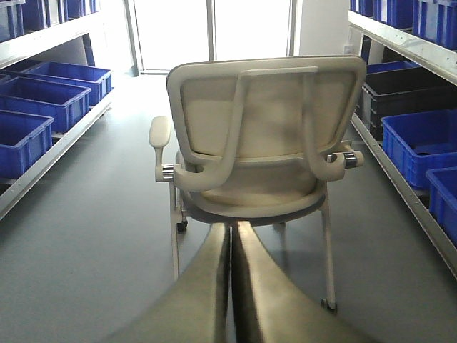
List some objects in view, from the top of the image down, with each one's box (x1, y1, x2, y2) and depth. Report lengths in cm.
blue plastic bin: [24, 0, 68, 31], 175.0 cm
blue plastic bin: [413, 0, 438, 43], 131.3 cm
metal shelf: [348, 11, 457, 84], 122.4 cm
metal shelf: [0, 12, 101, 69], 156.3 cm
beige office chair: [150, 56, 366, 309], 83.6 cm
blue plastic bin: [26, 62, 112, 106], 243.6 cm
black plastic bin: [363, 68, 457, 140], 173.4 cm
blue plastic bin: [0, 77, 91, 132], 200.5 cm
metal shelf: [0, 91, 116, 220], 157.4 cm
blue plastic bin: [381, 110, 457, 190], 174.5 cm
blue plastic bin: [0, 111, 54, 179], 171.6 cm
metal shelf: [351, 114, 457, 278], 117.4 cm
blue plastic bin: [426, 168, 457, 247], 118.7 cm

